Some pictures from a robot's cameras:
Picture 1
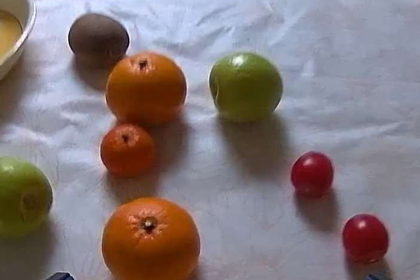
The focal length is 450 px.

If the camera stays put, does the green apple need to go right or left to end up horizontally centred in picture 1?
Right.
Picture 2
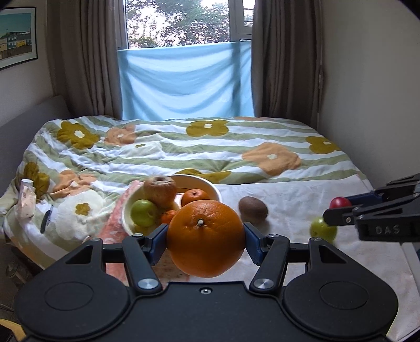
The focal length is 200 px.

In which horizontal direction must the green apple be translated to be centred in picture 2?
Left.
